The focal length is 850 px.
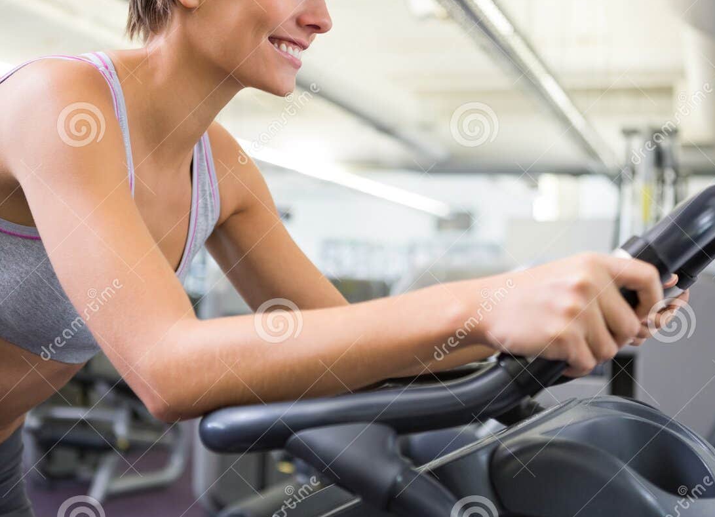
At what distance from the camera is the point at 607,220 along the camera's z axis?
4712mm

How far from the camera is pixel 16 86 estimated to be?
0.75 metres

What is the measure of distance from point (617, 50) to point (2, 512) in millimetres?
9162

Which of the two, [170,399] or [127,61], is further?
[127,61]

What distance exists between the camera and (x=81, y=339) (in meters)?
0.93

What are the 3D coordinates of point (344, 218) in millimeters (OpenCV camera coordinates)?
(-220, -679, 14411)

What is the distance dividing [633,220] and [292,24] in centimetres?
410

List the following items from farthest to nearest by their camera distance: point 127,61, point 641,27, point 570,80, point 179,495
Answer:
point 570,80
point 641,27
point 179,495
point 127,61

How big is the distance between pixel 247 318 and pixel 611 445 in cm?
29

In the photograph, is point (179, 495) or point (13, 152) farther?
point (179, 495)

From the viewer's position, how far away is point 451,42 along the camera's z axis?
29.8 feet

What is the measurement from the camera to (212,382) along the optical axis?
588 millimetres

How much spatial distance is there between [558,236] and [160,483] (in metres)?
2.80

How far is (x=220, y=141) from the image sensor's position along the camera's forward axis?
1.12 m

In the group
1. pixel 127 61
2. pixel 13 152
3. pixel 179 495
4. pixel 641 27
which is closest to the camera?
pixel 13 152

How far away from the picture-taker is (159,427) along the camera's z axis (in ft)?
17.8

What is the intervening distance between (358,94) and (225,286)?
486cm

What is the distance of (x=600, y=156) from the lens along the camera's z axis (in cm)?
1074

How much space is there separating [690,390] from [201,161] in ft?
8.31

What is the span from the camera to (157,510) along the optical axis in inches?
189

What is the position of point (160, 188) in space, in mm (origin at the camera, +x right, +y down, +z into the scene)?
(-219, -78, 950)

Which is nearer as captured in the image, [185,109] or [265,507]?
[185,109]

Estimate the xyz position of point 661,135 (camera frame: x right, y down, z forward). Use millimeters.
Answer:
(1673, -674, 4628)
